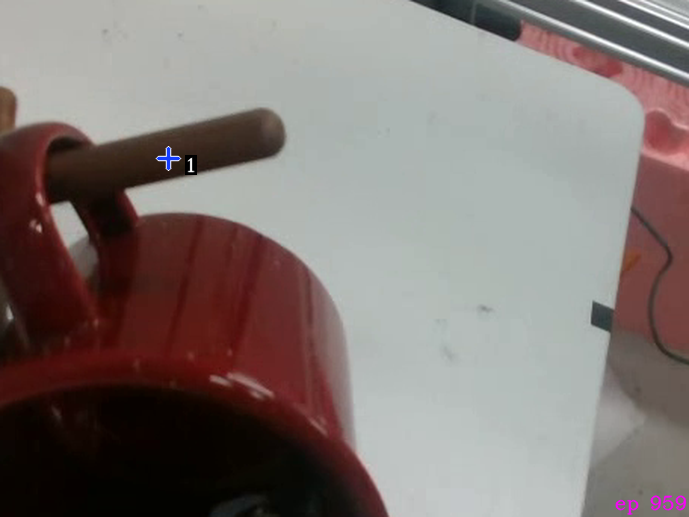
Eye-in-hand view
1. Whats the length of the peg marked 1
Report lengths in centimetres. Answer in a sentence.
It's about 4.6 centimeters long.
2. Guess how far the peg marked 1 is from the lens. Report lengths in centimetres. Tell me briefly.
Roughly 16.6 centimeters from the viewpoint.
